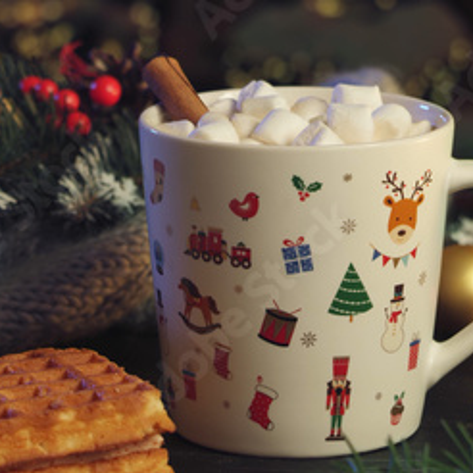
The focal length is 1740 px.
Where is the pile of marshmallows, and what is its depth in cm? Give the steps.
Pixel: (300, 118)
Opposite edges: (158, 125), (429, 122)
Apparent size = sqrt((429 - 158)**2 + (125 - 122)**2) = 271 px
Physical size ~ 7.9 cm
Depth = focal length * physical size / apparent size = 1740 * 7.9 / 271 = 50.7 cm
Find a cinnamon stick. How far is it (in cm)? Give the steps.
Pixel: (174, 89)
Opposite edges: (150, 60), (197, 122)
Apparent size = sqrt((197 - 150)**2 + (122 - 60)**2) = 78 px
Physical size ~ 2.4 cm
Depth = focal length * physical size / apparent size = 1740 * 2.4 / 78 = 53.5 cm
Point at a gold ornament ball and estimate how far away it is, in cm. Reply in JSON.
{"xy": [468, 285], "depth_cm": 61.3}
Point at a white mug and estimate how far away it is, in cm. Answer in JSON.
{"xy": [314, 283], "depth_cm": 49.7}
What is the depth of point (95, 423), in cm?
47.5
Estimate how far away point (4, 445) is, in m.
0.46
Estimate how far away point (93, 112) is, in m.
0.64
